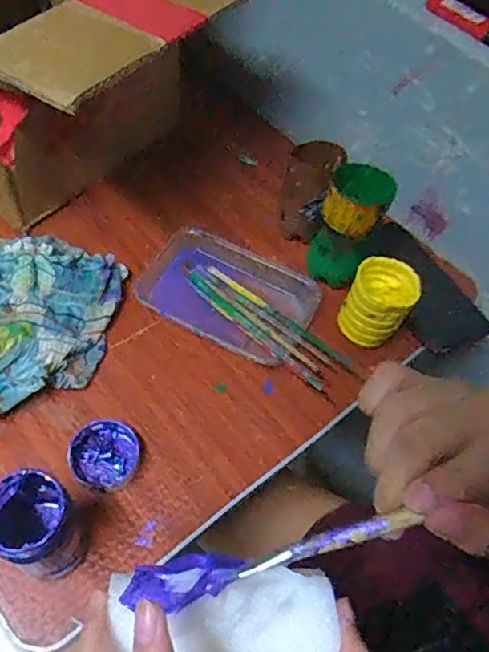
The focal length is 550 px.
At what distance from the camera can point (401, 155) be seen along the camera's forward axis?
1.948 ft

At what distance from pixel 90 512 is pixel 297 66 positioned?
0.51 meters

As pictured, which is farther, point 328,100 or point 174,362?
point 328,100

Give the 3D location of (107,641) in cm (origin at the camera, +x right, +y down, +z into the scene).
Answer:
(-5.8, 13.3, 22.5)

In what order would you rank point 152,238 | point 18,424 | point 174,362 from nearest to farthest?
point 18,424 → point 174,362 → point 152,238

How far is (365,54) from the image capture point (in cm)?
55.6

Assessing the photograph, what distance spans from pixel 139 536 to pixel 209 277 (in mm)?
258

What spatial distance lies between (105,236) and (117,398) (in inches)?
7.48

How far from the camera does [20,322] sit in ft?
1.52

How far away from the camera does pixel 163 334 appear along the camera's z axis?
53.1 centimetres

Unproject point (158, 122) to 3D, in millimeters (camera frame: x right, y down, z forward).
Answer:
(-102, -236, 631)

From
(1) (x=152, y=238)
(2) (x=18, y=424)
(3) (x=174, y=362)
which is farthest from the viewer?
(1) (x=152, y=238)

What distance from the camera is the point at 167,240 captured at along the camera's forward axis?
58.2 cm

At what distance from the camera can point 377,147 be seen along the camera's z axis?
1.992 ft

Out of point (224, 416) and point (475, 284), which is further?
point (475, 284)

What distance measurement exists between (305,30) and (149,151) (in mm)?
214

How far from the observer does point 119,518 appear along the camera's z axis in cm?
43.7

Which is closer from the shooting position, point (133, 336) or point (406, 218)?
point (133, 336)

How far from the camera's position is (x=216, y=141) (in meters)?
0.65

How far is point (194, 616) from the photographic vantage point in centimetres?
23.5

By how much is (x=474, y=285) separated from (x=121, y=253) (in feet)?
1.24

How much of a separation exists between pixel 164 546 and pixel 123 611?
0.20m

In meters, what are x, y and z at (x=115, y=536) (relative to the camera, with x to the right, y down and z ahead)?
(-0.105, 0.168, 0.429)
